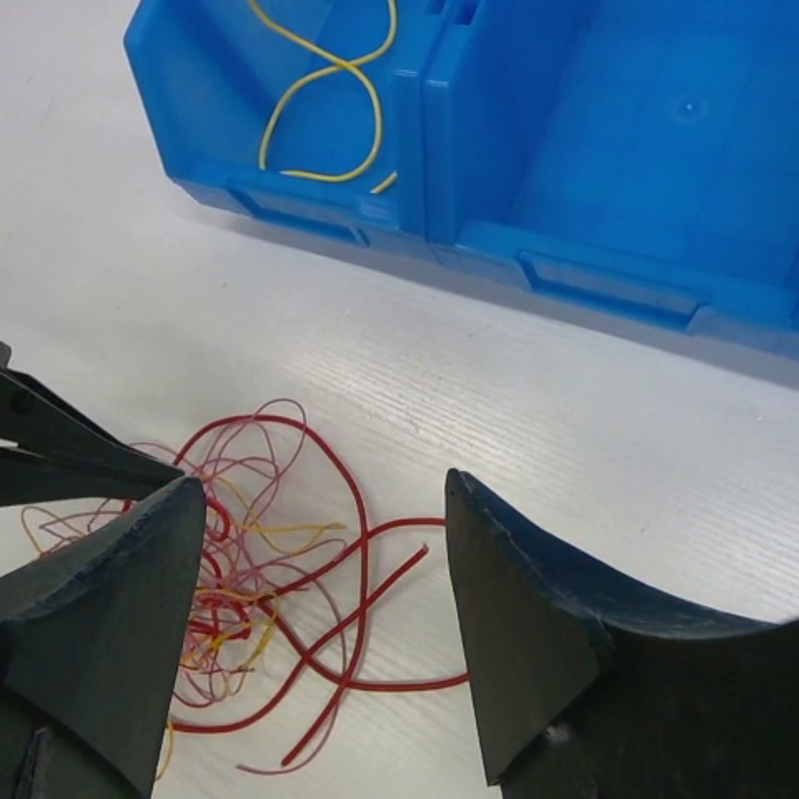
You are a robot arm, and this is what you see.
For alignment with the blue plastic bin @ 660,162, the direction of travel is right.
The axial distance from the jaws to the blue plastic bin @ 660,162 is 20.2 centimetres.
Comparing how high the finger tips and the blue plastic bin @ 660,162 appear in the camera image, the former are lower.
